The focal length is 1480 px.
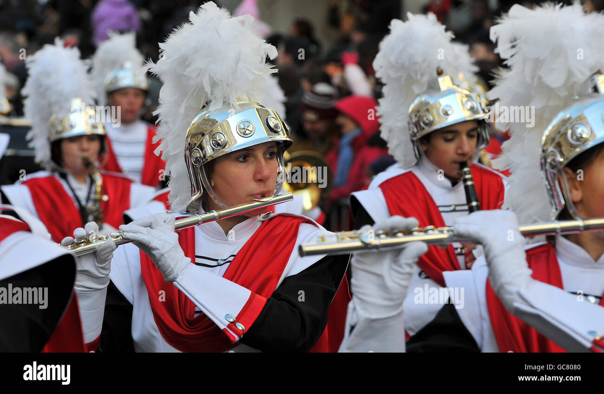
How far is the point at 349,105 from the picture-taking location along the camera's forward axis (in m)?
16.0

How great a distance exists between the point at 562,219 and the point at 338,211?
961cm

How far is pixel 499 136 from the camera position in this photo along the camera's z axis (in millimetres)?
13219

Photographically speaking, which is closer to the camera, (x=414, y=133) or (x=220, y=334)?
(x=220, y=334)

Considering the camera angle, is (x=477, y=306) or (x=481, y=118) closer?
(x=477, y=306)

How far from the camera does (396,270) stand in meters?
4.14

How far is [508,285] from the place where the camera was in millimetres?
4137

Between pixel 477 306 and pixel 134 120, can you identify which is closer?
pixel 477 306

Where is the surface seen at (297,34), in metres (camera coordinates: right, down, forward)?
(-0.07, -2.53, 23.12)

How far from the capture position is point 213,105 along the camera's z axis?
5609mm

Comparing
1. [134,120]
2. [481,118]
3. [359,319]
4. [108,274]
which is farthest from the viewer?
[134,120]

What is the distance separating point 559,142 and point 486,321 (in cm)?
63

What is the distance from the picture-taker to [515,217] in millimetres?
4312

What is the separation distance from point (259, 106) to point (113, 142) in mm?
8245

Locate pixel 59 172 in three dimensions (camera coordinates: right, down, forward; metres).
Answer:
(-1.79, -0.18, 10.95)

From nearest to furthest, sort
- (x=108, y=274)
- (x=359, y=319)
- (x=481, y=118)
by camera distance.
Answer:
1. (x=359, y=319)
2. (x=108, y=274)
3. (x=481, y=118)

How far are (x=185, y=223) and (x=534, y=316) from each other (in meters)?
1.63

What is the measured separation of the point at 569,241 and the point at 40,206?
232 inches

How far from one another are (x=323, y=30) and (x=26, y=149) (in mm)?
14998

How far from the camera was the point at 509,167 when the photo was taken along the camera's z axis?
240 inches

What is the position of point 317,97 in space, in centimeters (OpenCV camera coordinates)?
(17, -110, 1634)

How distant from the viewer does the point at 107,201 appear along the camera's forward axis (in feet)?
35.1

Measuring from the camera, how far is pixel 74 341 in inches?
181
